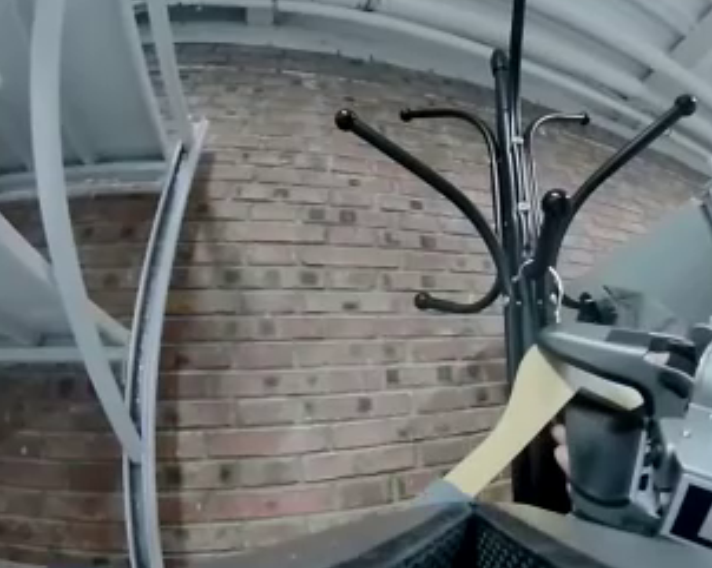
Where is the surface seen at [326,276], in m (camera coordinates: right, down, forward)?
(-0.070, -0.017, 0.869)

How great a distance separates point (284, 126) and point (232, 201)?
30.8 cm

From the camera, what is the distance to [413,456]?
706 millimetres

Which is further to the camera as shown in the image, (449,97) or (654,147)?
(654,147)

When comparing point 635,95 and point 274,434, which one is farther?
point 635,95

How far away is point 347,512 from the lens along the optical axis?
649 millimetres

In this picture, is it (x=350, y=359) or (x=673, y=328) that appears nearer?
(x=673, y=328)

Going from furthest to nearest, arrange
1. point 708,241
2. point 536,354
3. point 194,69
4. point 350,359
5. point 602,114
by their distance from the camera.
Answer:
point 602,114
point 194,69
point 350,359
point 708,241
point 536,354

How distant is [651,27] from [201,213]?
2.16 m

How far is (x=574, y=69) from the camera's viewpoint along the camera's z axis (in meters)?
1.17

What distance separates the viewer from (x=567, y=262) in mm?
1009

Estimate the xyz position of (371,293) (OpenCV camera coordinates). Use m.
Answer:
(0.035, 0.022, 0.864)

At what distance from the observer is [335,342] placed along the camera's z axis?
2.627 feet

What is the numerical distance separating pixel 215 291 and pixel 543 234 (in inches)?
29.07

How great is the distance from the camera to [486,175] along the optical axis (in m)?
1.11

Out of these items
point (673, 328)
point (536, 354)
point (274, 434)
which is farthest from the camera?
point (274, 434)

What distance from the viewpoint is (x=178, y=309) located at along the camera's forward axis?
796mm

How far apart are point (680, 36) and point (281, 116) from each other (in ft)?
6.68

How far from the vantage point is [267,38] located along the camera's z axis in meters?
1.28

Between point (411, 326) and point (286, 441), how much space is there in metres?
0.38

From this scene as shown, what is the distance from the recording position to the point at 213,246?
872mm

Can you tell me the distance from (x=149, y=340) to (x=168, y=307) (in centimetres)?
14.0

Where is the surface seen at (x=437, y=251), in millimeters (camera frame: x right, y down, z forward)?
(214, -91, 943)
